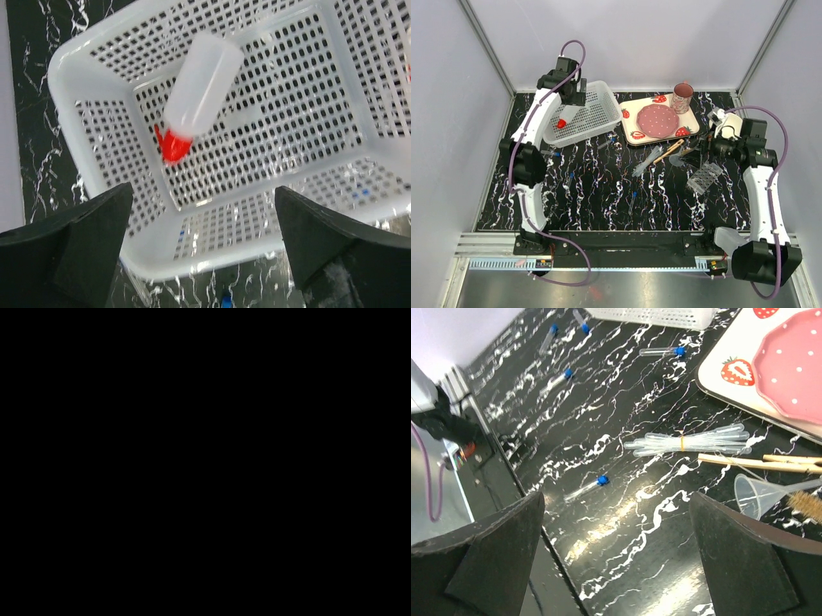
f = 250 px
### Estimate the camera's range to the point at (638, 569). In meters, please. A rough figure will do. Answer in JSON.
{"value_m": 0.37}

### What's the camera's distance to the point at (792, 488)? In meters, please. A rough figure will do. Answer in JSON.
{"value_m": 0.32}

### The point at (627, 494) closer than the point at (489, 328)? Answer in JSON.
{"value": true}

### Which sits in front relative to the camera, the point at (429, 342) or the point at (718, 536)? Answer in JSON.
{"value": "point at (718, 536)"}

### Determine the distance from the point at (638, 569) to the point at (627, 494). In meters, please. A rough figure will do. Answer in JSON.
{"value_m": 0.12}

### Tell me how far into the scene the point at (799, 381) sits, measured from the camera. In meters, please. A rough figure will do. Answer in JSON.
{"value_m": 0.36}

